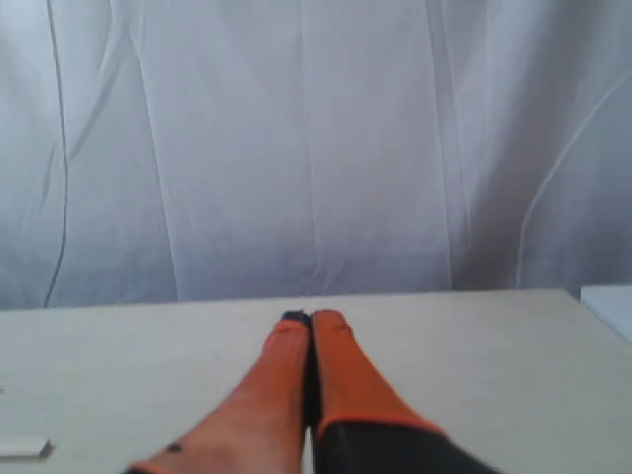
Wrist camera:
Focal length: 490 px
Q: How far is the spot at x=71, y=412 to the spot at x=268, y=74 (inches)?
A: 20.1
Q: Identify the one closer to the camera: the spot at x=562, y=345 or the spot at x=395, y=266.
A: spot at x=562, y=345
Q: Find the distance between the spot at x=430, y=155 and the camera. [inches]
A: 29.9
